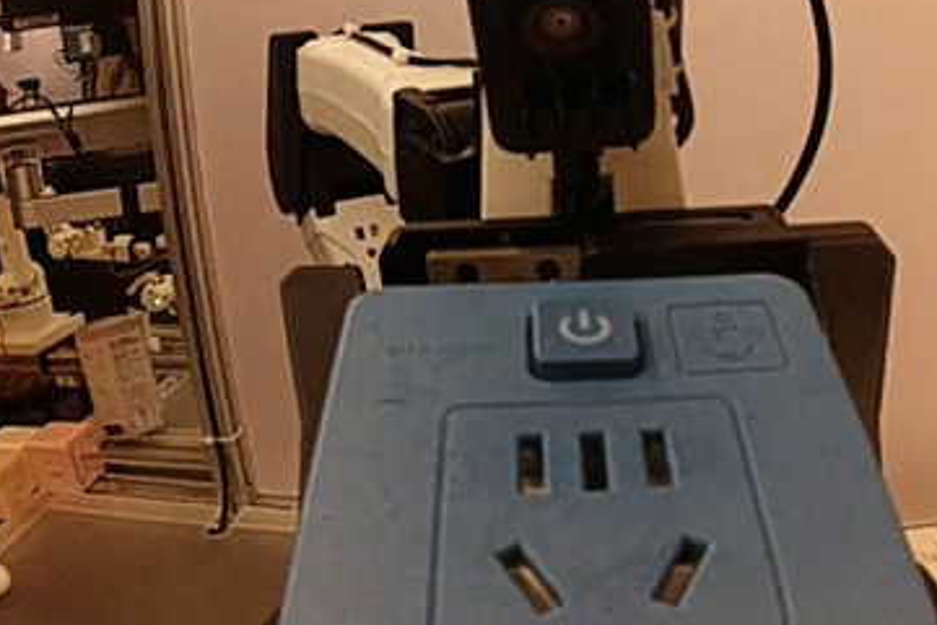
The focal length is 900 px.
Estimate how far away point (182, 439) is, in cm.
93.3
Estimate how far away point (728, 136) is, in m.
0.732
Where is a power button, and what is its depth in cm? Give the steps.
Pixel: (577, 335)
Opposite edges: (530, 339), (637, 339)
Apparent size = 637 − 530 = 107 px
Real size ≈ 1.2 cm
Depth = focal length × real size / apparent size = 900 × 1.2 / 107 = 10.1 cm
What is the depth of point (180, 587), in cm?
65.6
